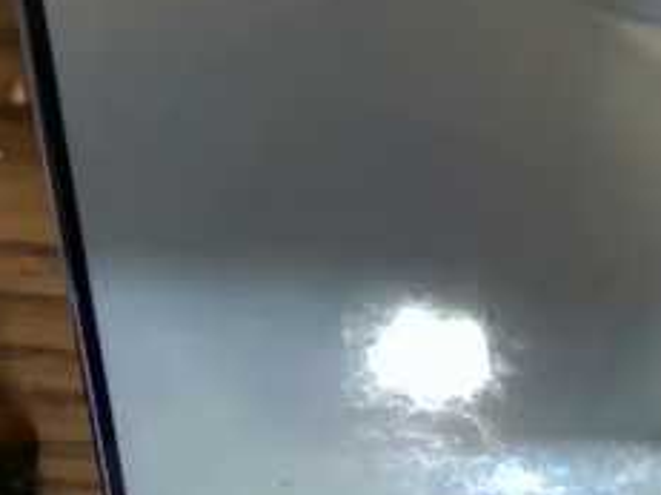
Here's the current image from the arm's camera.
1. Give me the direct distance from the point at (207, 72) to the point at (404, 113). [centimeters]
1.6 cm
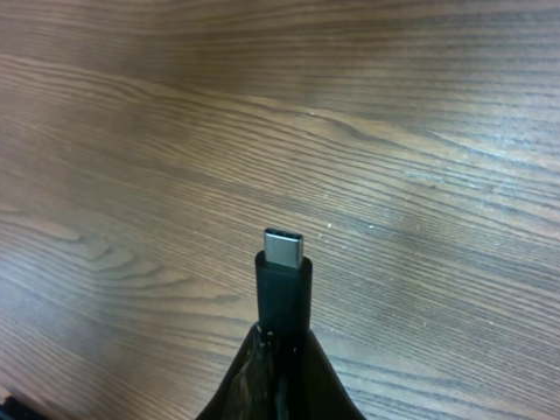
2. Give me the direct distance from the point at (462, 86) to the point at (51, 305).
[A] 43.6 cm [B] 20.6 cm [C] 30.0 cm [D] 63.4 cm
[A] 43.6 cm
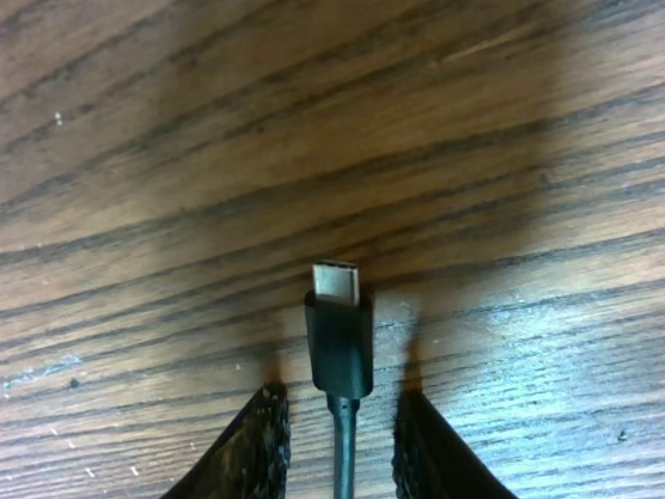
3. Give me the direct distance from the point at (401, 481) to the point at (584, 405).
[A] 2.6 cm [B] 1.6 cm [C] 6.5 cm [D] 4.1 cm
[D] 4.1 cm
